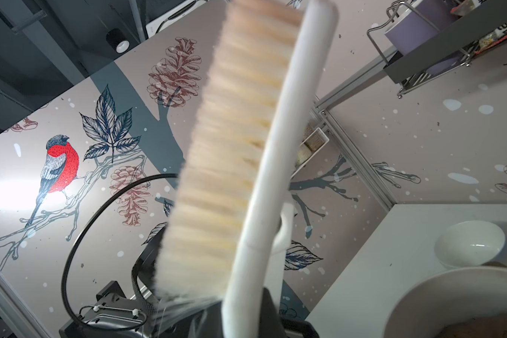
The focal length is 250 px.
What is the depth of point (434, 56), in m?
0.387
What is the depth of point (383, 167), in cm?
86.4
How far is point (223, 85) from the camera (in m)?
0.074
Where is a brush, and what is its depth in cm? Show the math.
Location: (273, 46)
Edge pixels: (187, 152), (289, 178)
Size in the image = √((289 - 187)² + (178 - 152)²) = 105 px
Actual size ≈ 3.1 cm
Distance = focal length × actual size / size in the image = 250 × 3.1 / 105 = 7.4 cm
